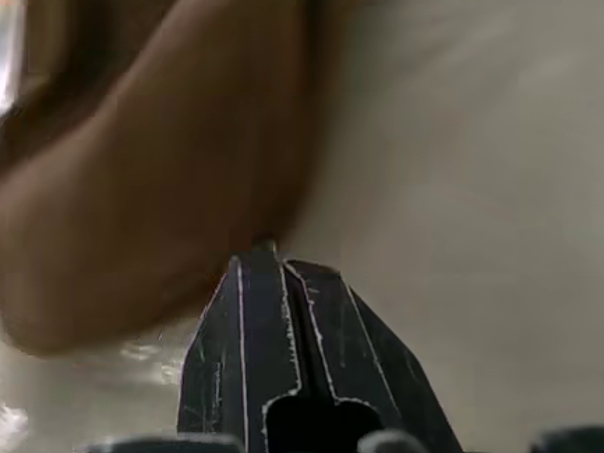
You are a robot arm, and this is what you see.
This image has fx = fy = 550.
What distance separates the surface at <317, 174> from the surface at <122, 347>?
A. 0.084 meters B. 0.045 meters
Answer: A.
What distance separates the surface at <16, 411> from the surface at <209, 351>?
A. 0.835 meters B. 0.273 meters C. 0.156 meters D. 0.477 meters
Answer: C.
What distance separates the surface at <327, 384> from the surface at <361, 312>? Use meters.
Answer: 0.018 meters
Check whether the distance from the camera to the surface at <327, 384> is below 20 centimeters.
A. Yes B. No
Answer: A.
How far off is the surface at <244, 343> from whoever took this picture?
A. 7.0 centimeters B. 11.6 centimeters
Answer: A.
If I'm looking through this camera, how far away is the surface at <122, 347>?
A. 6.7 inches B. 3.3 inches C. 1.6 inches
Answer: A.
